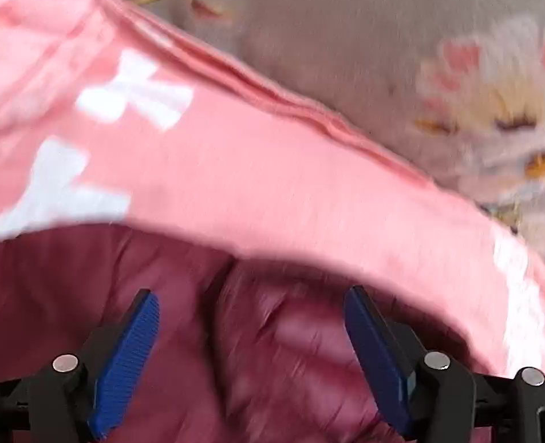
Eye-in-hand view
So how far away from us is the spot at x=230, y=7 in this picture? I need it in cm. That's 28.2 cm.
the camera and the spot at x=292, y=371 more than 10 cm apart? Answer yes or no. yes
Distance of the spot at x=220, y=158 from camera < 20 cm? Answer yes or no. no
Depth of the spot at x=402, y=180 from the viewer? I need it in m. Roughly 0.422 m.
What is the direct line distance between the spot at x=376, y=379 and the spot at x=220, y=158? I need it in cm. It comes to 24.6 cm.
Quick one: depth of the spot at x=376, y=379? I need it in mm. It's roughly 86 mm from the lens.
